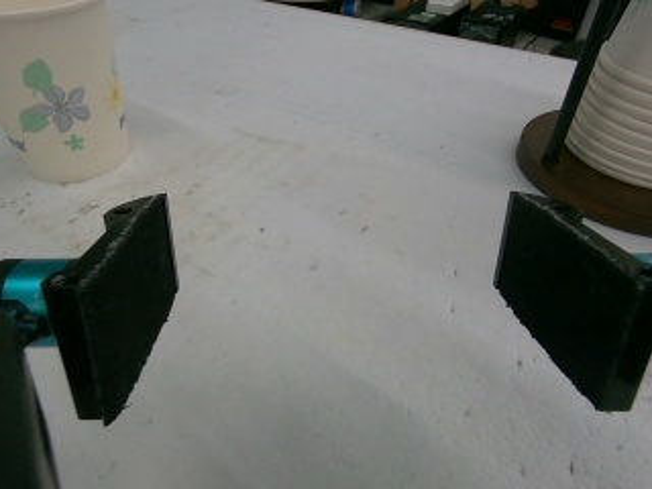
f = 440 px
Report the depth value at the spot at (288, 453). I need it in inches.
4.8in
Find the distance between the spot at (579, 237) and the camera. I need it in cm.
8.5cm
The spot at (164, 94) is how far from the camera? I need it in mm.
295mm
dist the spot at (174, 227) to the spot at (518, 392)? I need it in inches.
5.8in
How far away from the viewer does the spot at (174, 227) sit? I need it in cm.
19.1cm
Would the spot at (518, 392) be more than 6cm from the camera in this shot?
Yes
